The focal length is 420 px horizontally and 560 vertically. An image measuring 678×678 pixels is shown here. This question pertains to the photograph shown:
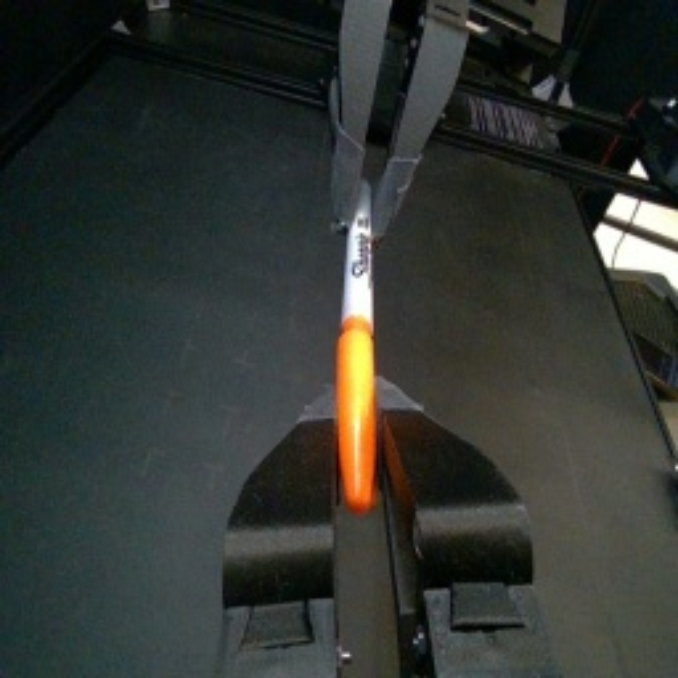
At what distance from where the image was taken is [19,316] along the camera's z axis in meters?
0.374

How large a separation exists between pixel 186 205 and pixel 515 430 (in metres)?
0.406

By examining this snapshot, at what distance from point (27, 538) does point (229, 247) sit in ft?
0.888

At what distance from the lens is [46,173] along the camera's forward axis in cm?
47.5

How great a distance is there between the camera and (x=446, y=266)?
510 millimetres

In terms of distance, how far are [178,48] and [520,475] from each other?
668mm

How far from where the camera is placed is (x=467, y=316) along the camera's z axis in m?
0.471

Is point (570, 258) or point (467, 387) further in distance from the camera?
point (570, 258)

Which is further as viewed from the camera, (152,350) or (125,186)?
(125,186)

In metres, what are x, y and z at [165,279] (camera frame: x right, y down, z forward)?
(-0.178, -0.050, 0.425)

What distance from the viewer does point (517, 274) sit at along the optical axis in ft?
1.727

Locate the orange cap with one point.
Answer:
[353,425]

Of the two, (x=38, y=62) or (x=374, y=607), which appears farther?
(x=38, y=62)

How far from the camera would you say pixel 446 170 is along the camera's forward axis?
2.045 feet

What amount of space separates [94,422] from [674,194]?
889mm

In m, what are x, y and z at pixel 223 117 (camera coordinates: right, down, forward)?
(-0.165, -0.244, 0.594)

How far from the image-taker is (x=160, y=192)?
1.610 ft

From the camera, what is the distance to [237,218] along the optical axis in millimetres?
489
